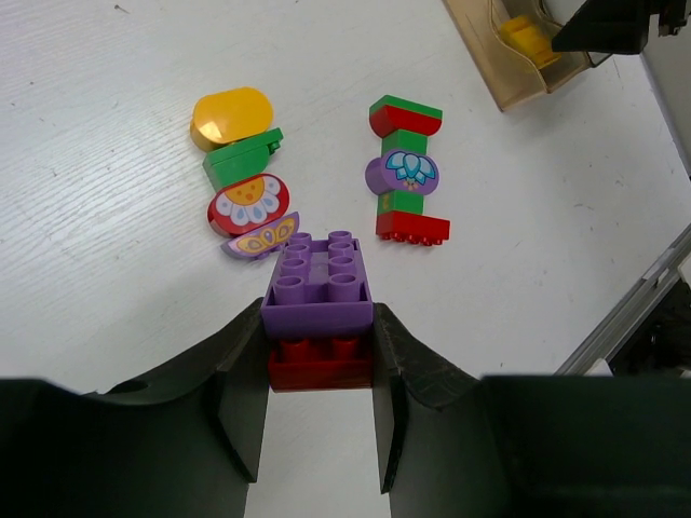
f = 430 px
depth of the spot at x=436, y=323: 43 cm
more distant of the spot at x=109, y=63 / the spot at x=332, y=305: The spot at x=109, y=63
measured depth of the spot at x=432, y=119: 41 cm
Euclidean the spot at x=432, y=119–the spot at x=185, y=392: 39 cm
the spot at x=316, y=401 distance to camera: 38 cm
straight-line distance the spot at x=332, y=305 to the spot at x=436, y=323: 33 cm
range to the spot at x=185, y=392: 7 cm
